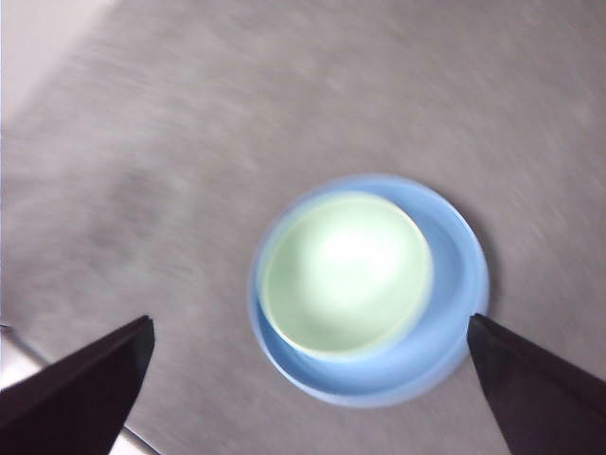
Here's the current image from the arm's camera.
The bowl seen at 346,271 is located 0.269 metres from the end effector's fingertips.
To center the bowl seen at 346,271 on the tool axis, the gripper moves 0.032 metres to the right and 0.108 metres down.
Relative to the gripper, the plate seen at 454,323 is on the right.
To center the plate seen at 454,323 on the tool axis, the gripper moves 0.115 metres to the right and 0.124 metres down.
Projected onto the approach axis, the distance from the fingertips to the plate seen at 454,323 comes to 0.186 metres.
